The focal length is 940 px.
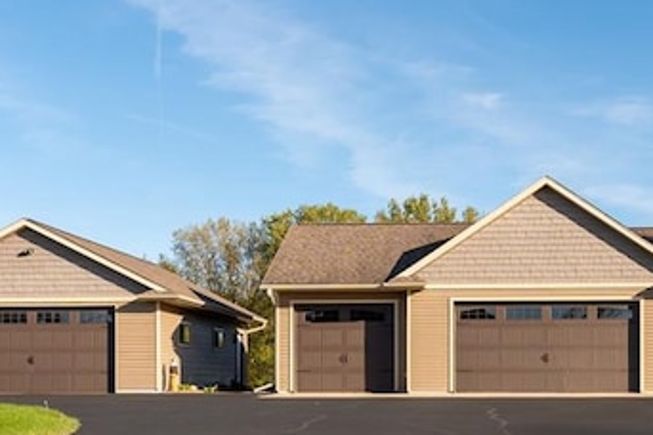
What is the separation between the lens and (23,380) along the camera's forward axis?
94.7 ft

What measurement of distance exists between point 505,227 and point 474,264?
4.37 feet

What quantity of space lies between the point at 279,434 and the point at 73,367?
14607 millimetres

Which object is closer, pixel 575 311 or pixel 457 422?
pixel 457 422

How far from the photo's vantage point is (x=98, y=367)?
94.2 feet

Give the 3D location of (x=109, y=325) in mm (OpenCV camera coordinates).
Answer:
(-6398, 3232, 28866)

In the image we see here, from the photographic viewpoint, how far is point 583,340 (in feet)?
82.9

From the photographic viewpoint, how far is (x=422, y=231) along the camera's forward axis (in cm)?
3075

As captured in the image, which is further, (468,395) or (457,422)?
(468,395)

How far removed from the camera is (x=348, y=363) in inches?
1059

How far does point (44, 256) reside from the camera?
2946 centimetres

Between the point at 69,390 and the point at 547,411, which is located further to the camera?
the point at 69,390

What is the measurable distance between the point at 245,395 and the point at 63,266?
7.09m

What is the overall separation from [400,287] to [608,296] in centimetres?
573

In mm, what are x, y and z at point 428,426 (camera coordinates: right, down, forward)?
(1804, 3705, 16471)

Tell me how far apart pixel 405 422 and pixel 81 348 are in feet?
47.5

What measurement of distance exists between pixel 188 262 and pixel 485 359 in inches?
1461

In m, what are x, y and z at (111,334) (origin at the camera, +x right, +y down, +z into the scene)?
(-6.33, 3.51, 28.79)

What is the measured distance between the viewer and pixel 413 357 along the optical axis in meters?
25.9

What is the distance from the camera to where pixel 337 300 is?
27136 millimetres

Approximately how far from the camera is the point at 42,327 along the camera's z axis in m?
29.1
